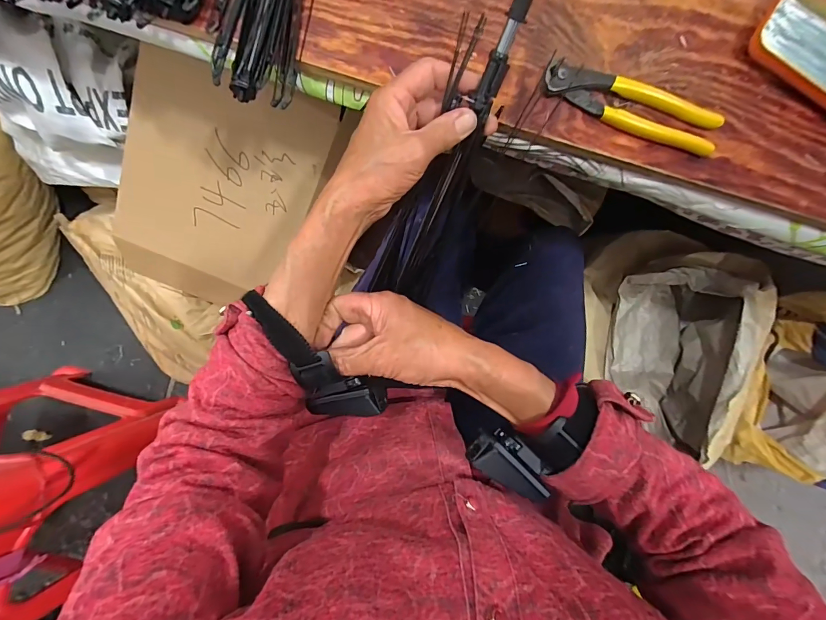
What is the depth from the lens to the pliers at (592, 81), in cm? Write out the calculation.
Edges: (546, 68), (720, 126)
True size across the view: about 16.4 cm
Apparent size = sqrt((720 - 546)^2 + (126 - 68)^2) = 183 px
Focal length: about 370 px
Depth = focal length * true size / apparent size = 370 * 16.4 / 183 = 33.2 cm
